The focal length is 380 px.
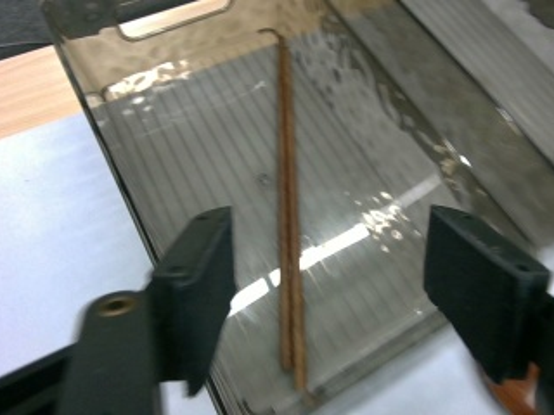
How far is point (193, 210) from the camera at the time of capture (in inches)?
9.84

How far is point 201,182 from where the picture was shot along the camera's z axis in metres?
0.258

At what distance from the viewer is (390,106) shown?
0.217 metres

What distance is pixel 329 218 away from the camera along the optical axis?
0.248 metres

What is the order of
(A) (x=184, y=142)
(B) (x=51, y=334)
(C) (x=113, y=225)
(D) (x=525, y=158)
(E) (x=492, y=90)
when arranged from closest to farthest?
(D) (x=525, y=158) → (B) (x=51, y=334) → (C) (x=113, y=225) → (A) (x=184, y=142) → (E) (x=492, y=90)

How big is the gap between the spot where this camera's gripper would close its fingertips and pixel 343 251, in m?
0.131

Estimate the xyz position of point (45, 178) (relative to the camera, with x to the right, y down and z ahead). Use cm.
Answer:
(-15.4, -1.9, 26.0)

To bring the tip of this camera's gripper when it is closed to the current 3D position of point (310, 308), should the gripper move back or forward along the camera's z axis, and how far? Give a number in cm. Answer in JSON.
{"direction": "forward", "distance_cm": 11.2}

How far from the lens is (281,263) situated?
23.5cm

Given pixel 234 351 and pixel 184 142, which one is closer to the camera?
pixel 234 351

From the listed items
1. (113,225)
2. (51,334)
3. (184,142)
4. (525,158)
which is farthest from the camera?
(184,142)

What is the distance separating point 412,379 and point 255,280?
109mm

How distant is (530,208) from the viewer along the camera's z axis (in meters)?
0.204

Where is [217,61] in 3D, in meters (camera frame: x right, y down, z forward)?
(-0.047, -0.116, 0.301)

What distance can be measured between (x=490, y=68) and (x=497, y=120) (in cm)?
13.8

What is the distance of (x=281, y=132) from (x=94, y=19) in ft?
0.464

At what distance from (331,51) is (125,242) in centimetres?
18.3

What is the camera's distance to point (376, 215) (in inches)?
9.84

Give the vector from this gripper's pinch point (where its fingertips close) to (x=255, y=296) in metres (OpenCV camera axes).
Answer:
(-0.030, 0.046, 0.115)

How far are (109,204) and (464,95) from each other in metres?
0.232

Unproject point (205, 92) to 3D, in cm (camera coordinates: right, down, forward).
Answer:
(-5.4, -8.7, 28.9)

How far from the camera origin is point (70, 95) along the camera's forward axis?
0.302 m

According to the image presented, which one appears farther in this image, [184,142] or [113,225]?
[184,142]

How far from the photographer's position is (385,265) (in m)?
0.236

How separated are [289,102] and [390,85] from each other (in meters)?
0.093

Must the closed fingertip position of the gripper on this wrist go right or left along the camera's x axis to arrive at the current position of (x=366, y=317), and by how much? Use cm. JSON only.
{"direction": "right", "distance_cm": 3.7}

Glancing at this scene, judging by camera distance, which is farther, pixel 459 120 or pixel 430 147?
pixel 459 120
